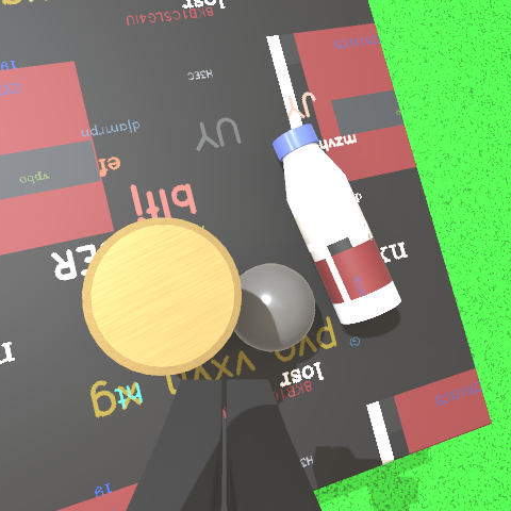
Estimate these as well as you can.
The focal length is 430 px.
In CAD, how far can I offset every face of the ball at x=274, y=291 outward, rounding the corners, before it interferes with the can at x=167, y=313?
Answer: ~11 mm
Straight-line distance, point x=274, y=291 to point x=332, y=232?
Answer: ~61 mm
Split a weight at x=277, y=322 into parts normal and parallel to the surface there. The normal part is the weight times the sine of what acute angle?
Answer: ~69°
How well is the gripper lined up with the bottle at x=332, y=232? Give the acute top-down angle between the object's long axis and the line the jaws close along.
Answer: ~66°
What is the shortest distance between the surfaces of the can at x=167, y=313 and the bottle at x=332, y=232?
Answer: ~75 mm
